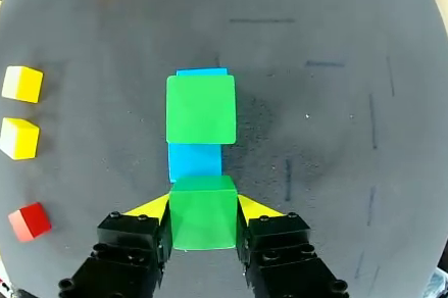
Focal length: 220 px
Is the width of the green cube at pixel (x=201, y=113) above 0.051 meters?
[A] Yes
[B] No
[B]

